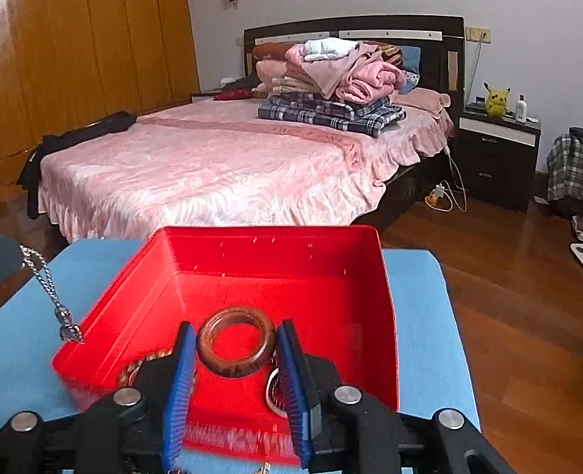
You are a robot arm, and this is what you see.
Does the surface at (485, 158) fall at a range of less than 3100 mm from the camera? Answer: yes
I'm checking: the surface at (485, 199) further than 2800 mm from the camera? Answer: no
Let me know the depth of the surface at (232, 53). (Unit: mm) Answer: 3038 mm
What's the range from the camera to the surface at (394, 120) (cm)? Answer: 135.0 cm
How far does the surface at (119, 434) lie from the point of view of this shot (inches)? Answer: 2.4 in
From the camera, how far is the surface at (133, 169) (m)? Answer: 0.981 m
